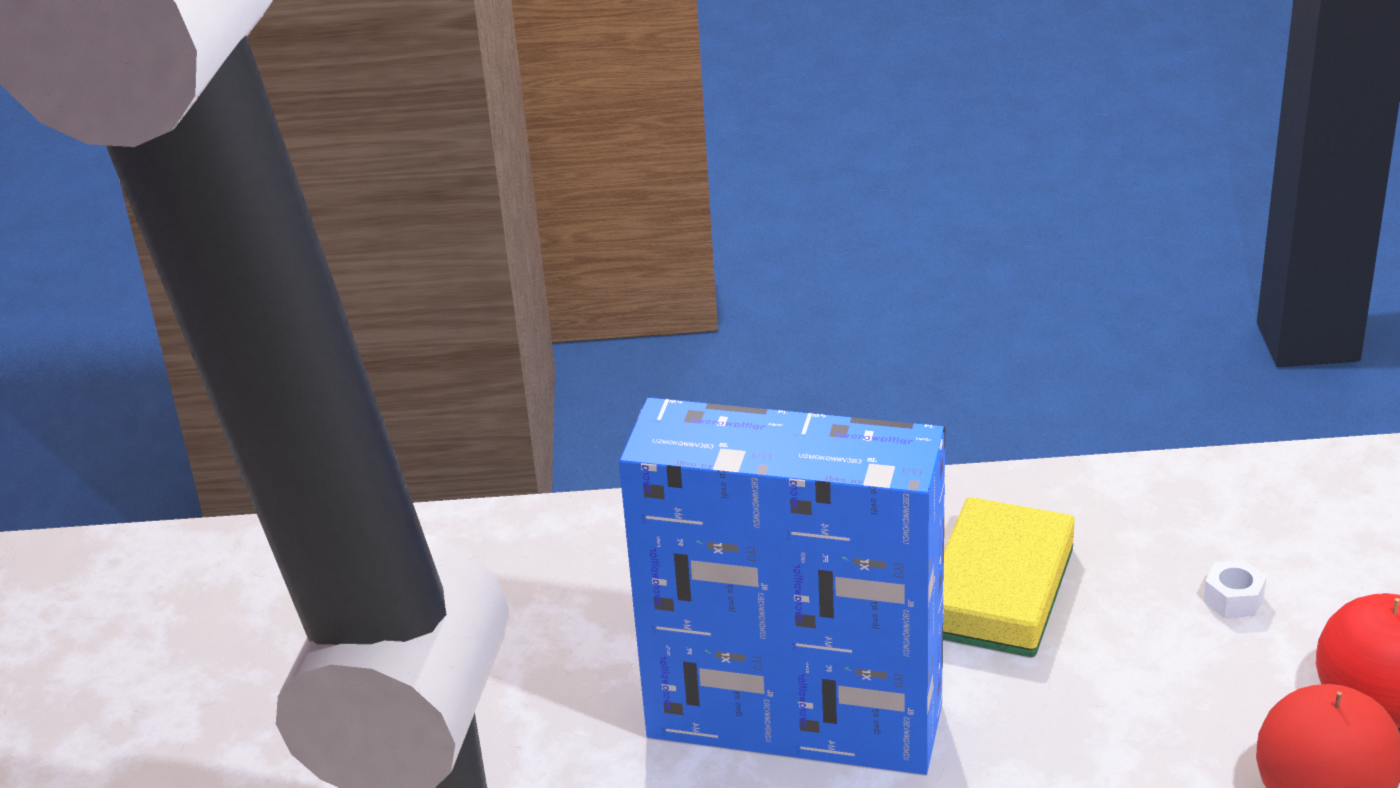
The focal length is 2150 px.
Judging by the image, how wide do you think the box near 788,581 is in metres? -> 0.17 m.
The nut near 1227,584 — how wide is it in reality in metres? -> 0.04 m.
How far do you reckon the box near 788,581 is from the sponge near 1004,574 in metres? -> 0.21 m.
